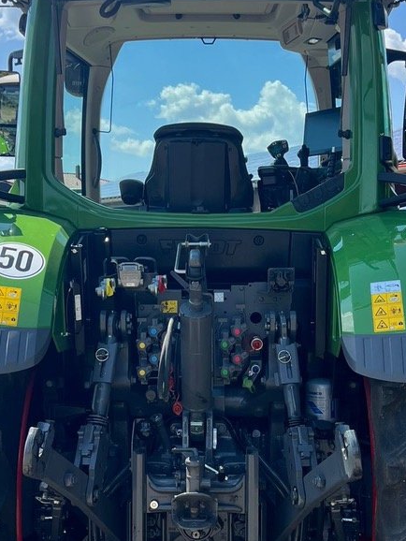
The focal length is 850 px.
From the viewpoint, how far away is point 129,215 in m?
3.40

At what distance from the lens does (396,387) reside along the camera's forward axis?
264cm

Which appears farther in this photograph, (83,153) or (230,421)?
(83,153)

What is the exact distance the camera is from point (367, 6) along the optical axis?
3469 mm

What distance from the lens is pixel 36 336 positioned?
2.63 metres

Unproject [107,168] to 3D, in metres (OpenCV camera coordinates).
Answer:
(-0.46, -0.49, 4.13)

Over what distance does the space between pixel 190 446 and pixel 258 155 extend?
154 cm

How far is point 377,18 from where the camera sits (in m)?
3.62

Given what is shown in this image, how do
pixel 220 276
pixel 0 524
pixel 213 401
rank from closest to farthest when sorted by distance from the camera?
pixel 0 524
pixel 213 401
pixel 220 276

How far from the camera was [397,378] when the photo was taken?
251 centimetres

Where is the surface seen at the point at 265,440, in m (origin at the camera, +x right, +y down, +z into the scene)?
(0.24, 0.67, 3.28)

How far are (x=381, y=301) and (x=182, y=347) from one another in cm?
70

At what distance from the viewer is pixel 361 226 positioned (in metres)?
3.13

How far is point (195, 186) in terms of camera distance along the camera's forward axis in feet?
12.4

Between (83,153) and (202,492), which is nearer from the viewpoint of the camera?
(202,492)

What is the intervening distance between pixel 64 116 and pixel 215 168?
0.70 m

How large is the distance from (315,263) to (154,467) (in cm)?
99

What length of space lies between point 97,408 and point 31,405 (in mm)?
235

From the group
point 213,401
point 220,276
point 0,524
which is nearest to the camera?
point 0,524

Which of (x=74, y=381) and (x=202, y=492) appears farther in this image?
(x=74, y=381)

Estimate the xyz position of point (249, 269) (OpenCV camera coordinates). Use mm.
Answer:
(192, -4, 3515)

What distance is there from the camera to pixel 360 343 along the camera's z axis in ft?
8.51

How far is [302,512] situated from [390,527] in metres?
0.29
